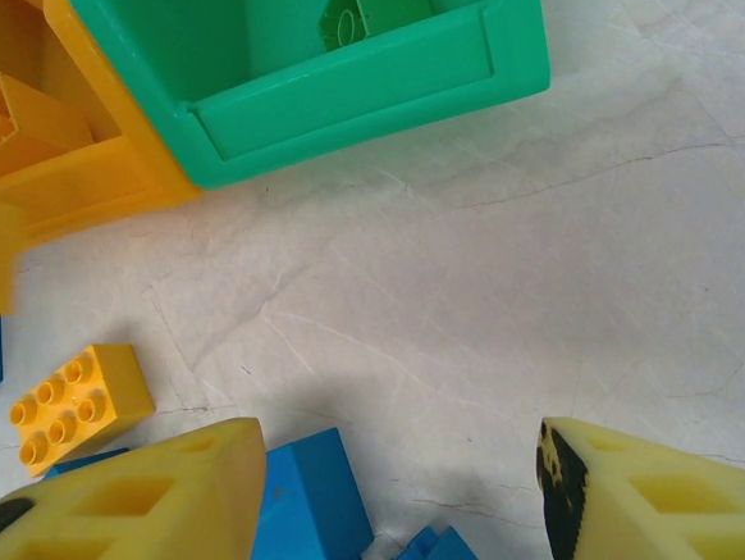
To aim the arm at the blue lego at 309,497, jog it 1.0 in to the left and 2.1 in down.
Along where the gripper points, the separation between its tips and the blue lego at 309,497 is 1.2 in.
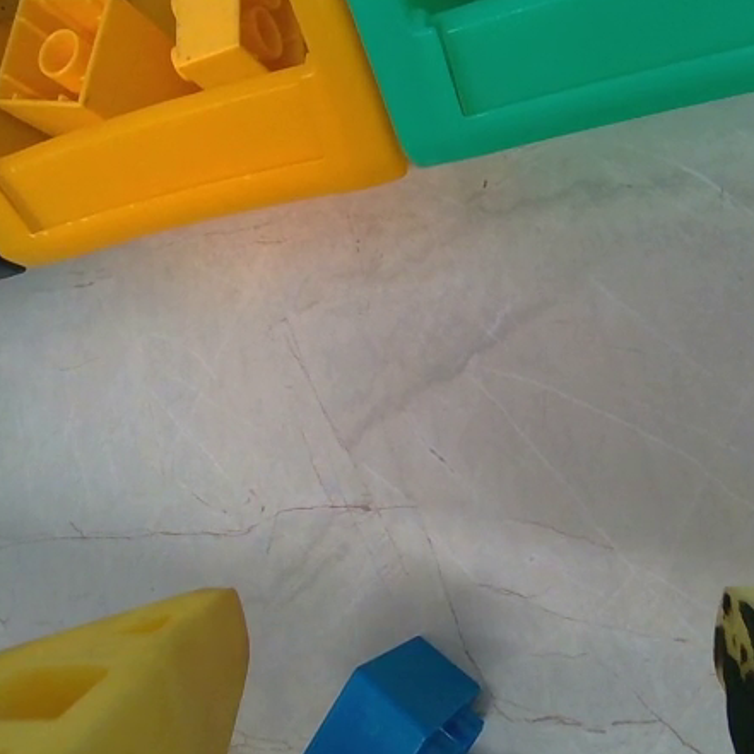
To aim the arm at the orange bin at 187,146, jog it 2.7 in to the left and 2.0 in up.
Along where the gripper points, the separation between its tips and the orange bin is 3.7 in.
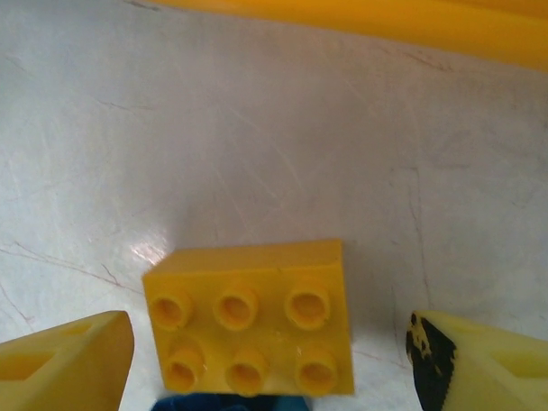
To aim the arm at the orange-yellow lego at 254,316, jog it 0.1 in to the left and 0.5 in up.
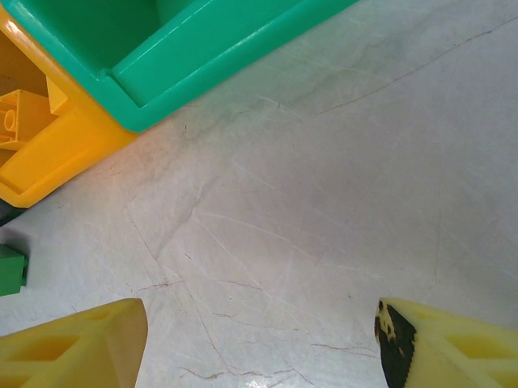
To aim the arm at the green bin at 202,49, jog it 0.9 in to the left and 2.7 in up.
